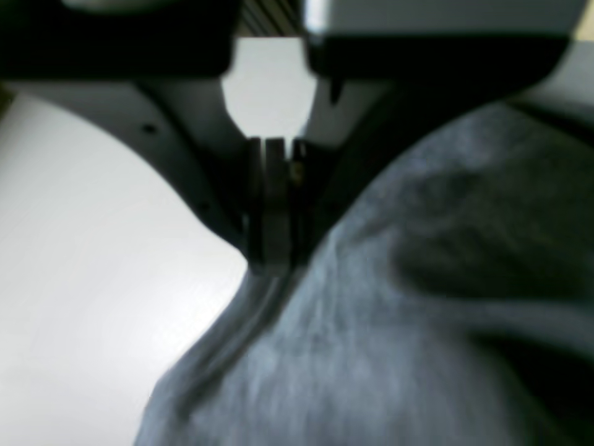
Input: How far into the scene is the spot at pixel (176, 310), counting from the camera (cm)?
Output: 21.2 centimeters
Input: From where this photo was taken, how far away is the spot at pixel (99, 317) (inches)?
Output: 9.8 inches
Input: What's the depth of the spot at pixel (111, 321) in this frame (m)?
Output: 0.241 meters
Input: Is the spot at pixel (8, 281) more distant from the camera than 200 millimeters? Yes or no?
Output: yes
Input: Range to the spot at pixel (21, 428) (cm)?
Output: 25.0 centimeters
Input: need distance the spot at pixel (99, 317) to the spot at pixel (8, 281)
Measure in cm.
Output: 20.2 centimeters
